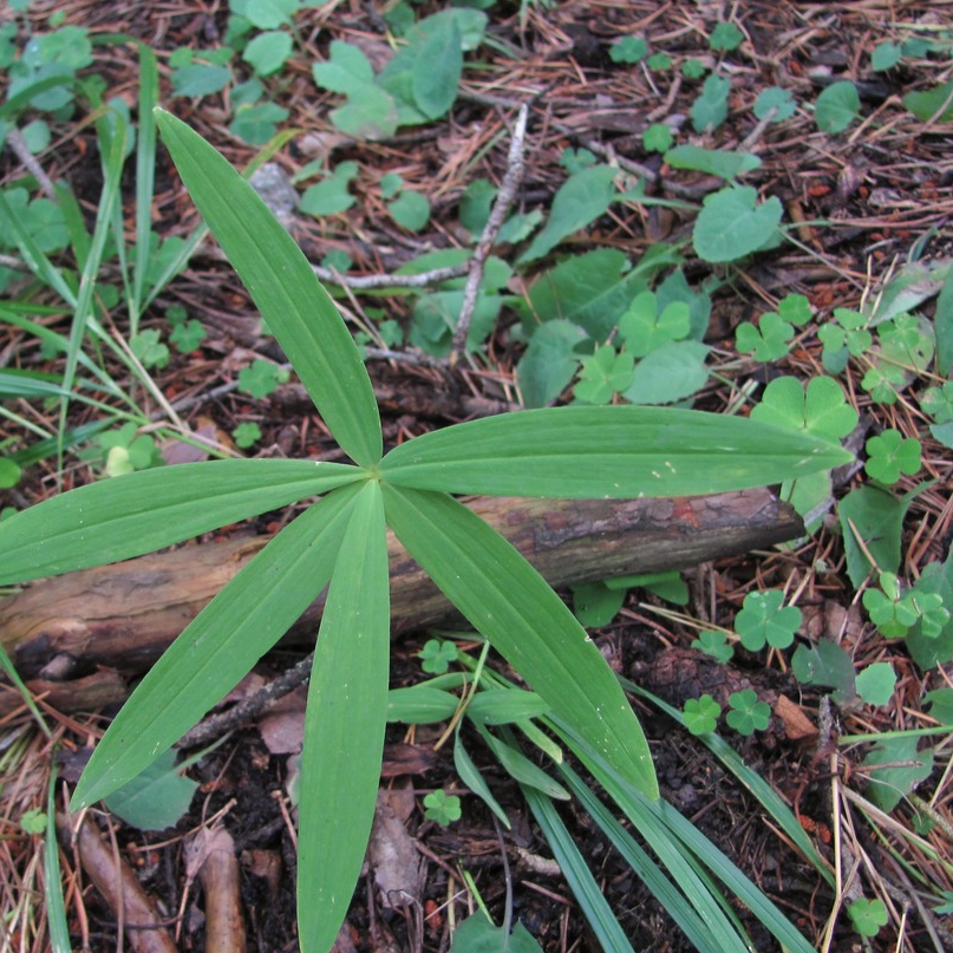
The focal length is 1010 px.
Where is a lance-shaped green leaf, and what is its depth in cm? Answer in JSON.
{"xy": [345, 731], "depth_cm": 24.2}
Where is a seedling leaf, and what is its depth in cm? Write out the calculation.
Pixel: (154, 796)
Endpoints: (117, 816), (187, 777)
Size in the image = sqrt((187 - 117)**2 + (816 - 777)**2) = 80 px
Actual size ~ 2.4 cm
Depth = focal length * actual size / size in the image = 1010 * 2.4 / 80 = 30.3 cm
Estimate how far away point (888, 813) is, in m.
0.291
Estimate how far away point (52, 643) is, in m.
0.319
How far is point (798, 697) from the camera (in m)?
0.306
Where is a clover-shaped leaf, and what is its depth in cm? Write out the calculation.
Pixel: (808, 406)
Endpoints: (762, 399), (859, 416)
Size in the image = sqrt((859 - 762)**2 + (416 - 399)**2) = 98 px
Actual size ~ 3.0 cm
Depth = focal length * actual size / size in the image = 1010 * 3.0 / 98 = 30.9 cm
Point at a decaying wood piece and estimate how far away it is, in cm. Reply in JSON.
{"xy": [139, 929], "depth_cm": 29.8}
